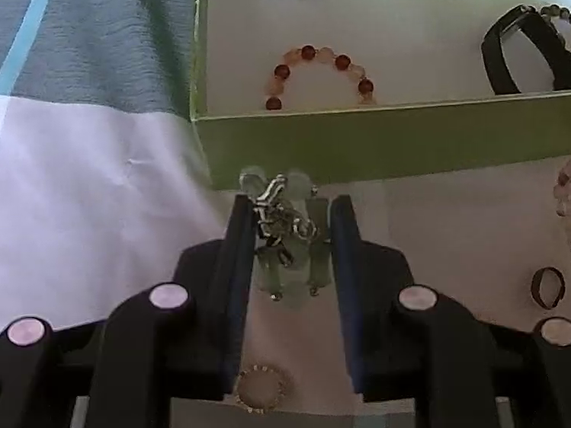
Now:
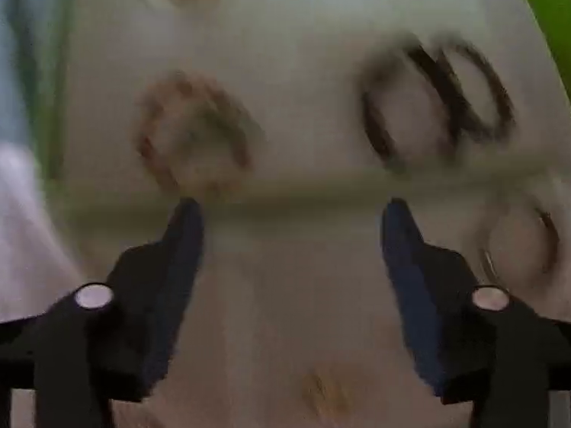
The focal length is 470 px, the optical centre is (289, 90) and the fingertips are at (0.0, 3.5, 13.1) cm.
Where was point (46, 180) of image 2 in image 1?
[193, 123]
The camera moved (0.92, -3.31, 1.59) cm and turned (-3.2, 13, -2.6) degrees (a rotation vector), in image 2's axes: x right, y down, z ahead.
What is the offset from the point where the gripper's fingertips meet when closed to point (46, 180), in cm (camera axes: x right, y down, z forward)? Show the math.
Same point in image 1: (193, 123)
Lens distortion: too large to triangulate
Depth by eye ≈ 12.6 cm
Right of the camera ≈ -7.3 cm
Down from the camera ≈ 2.7 cm
From the fingertips = (right, down, depth) − fingertips = (-7.3, 2.7, 12.6) − (0.0, 3.5, 13.1) = (-7.3, -0.8, -0.5) cm
Between the fingers? no
